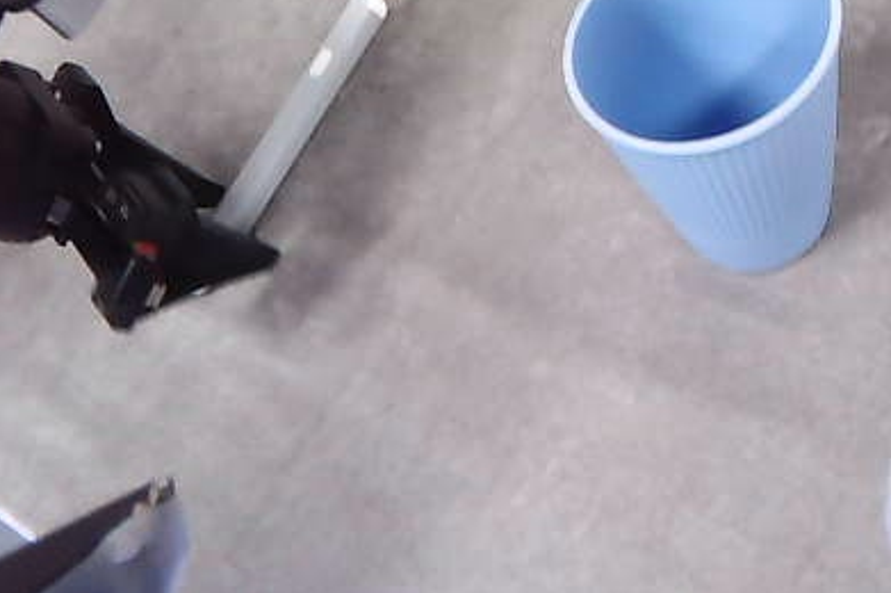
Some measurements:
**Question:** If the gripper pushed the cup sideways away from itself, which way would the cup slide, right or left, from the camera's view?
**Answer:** right

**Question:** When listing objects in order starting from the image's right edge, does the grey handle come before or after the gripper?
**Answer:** after

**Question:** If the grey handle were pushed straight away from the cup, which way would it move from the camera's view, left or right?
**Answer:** left

